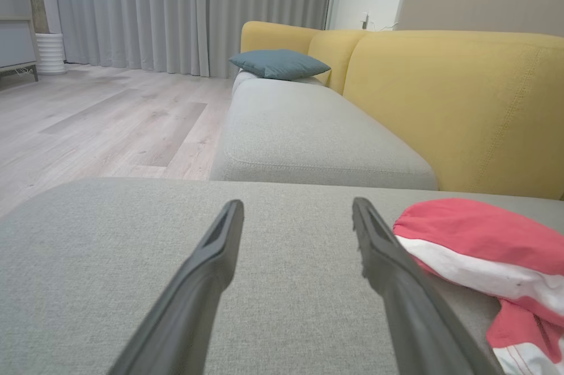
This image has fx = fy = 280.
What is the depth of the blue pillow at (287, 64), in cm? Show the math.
True span ≈ 57.1 cm
Opposite edges: (234, 64), (326, 64)
Span in pixels = 326 - 234 = 92 px
Distance from the camera = focal length * true span / span in pixels = 280 * 57.1 / 92 = 173.8 cm
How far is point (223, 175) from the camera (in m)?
0.614
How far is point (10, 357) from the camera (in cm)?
17.8
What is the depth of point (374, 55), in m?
1.220
